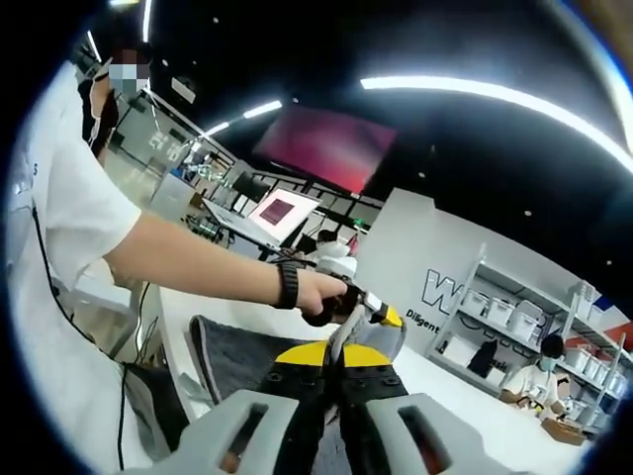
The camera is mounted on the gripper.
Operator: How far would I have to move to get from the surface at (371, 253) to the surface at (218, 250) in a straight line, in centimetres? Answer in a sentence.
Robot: The surface at (371, 253) and the surface at (218, 250) sit about 303.2 centimetres from each other.
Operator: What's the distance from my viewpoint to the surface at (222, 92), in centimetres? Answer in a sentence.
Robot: The surface at (222, 92) is at a depth of 308.1 centimetres.
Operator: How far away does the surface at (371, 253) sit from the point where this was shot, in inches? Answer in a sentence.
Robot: The surface at (371, 253) appears at a camera distance of 123.7 inches.
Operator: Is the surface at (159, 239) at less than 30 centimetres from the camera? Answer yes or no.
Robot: Yes
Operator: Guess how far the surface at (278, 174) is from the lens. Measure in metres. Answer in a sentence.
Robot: The camera sees the surface at (278, 174) at a depth of 5.211 metres.
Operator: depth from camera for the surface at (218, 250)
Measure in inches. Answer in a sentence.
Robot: Measured from the camera, the surface at (218, 250) is 8.3 inches away.
